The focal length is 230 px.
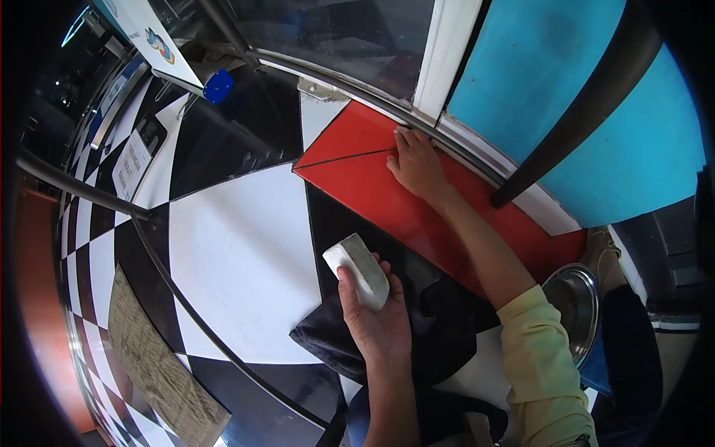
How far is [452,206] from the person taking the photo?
322 mm

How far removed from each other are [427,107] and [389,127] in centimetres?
11.6

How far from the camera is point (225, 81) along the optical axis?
0.454 m

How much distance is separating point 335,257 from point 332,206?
0.181 meters

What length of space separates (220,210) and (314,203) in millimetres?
226

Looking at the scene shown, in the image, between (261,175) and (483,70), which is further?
(261,175)

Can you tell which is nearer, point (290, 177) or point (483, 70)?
point (483, 70)

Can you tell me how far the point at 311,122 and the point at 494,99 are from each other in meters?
0.365

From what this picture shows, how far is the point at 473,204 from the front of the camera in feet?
1.375

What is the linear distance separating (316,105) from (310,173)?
0.172 m

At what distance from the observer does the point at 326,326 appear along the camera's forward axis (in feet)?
1.214

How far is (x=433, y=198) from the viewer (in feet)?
1.125

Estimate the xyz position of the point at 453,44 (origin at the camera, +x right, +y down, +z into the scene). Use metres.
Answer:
(0.110, -0.213, 0.196)

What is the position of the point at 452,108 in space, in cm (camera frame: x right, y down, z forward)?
(14.0, -17.7, 30.3)

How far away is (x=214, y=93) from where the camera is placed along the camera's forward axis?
0.448 meters

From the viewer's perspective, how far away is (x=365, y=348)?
0.746 ft

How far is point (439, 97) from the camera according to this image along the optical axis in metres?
0.301

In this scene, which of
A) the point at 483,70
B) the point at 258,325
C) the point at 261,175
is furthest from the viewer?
the point at 261,175

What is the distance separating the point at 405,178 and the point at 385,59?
330 millimetres

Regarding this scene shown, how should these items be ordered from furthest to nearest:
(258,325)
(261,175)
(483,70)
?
(261,175) > (258,325) > (483,70)

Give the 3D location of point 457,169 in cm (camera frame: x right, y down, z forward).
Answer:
(19.4, -10.9, 42.8)

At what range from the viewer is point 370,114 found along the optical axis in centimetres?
45.4
